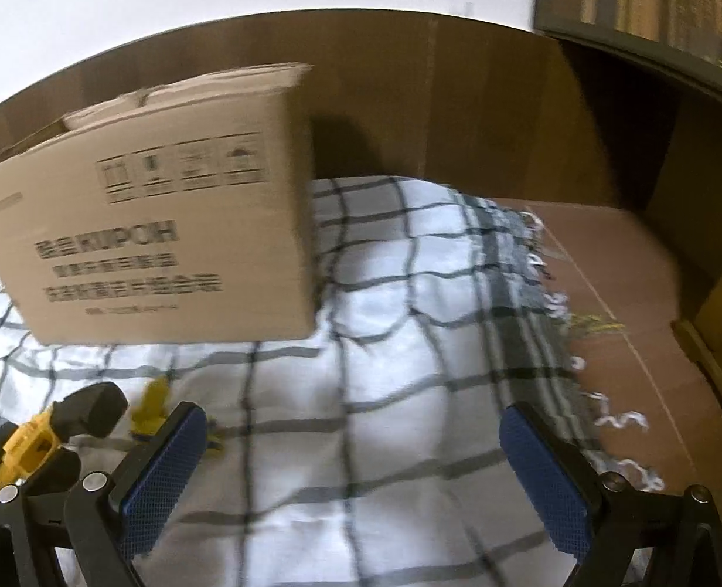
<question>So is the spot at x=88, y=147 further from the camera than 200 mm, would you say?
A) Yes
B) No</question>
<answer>B</answer>
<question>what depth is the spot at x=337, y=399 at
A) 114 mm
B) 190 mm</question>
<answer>B</answer>
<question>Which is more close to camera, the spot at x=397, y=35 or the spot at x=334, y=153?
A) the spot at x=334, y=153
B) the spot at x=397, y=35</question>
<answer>B</answer>
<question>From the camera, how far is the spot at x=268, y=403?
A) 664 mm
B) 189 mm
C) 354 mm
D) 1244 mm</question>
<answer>B</answer>
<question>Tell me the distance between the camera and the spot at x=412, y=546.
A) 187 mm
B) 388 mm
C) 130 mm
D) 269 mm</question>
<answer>C</answer>
